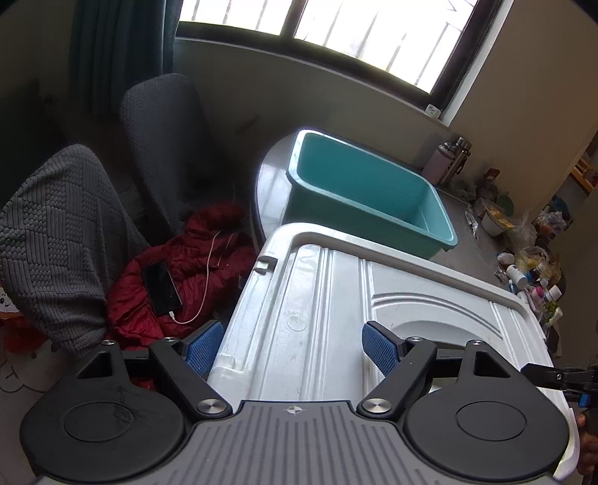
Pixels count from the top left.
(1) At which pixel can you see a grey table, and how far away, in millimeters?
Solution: <269, 194>, 677 mm
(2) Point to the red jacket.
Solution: <195, 268>
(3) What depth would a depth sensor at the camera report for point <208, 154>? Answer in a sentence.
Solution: From the lens, point <208, 154> is about 1014 mm away.
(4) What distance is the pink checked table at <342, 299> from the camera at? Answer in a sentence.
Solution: No pink checked table in view, so I can't say.
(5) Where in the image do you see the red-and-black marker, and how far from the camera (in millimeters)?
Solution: I can't answer that: there isn't a red-and-black marker in the photo.
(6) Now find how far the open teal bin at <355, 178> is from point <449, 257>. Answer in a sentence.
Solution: A straight line from point <449, 257> to the open teal bin at <355, 178> would be 388 mm long.
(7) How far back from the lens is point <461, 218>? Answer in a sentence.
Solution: From the viewpoint of this photo, point <461, 218> is 950 mm away.
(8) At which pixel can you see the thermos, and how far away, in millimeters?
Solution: <448, 160>, 969 mm
